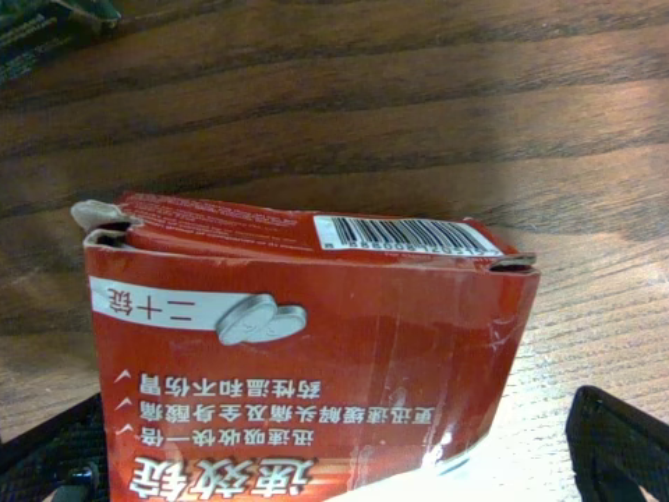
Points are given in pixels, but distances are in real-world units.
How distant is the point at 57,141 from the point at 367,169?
0.207 feet

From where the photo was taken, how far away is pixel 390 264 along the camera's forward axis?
0.066 metres

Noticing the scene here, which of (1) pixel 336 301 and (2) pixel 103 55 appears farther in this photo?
(2) pixel 103 55

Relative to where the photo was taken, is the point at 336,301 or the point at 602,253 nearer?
the point at 336,301

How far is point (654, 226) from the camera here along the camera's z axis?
0.352 ft

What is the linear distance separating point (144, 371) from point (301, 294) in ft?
0.082

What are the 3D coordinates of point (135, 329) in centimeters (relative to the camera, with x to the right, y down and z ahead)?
(-2.7, 1.1, 6.2)

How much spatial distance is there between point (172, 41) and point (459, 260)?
0.221 ft

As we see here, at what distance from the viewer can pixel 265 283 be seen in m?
0.063

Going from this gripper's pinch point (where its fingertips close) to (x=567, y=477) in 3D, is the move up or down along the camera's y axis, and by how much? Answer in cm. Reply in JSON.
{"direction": "down", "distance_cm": 3.4}

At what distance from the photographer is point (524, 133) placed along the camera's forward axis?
9.8cm

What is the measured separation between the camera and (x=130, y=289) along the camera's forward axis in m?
0.061

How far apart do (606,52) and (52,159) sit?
117 millimetres

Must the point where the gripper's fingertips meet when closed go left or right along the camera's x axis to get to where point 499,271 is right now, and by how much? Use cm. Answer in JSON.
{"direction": "right", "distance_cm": 2.5}

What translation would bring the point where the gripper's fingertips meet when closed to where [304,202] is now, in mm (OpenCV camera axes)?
(-7, -44, 4)

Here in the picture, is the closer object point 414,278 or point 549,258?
point 414,278

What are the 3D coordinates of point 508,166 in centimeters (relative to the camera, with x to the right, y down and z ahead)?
(3.8, -1.9, 10.0)

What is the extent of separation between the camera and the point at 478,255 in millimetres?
72

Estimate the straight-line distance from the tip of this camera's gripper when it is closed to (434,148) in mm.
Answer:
60

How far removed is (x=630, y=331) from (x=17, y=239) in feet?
0.489

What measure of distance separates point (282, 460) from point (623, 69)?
103 mm

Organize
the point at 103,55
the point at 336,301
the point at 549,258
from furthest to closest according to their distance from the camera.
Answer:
1. the point at 549,258
2. the point at 103,55
3. the point at 336,301

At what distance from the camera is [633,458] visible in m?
0.073

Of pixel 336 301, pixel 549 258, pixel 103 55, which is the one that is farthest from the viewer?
pixel 549 258

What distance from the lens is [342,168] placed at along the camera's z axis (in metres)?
0.097

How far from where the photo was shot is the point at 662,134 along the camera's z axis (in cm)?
10.0

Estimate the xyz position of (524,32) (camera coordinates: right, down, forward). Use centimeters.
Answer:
(3.9, -4.4, 9.1)
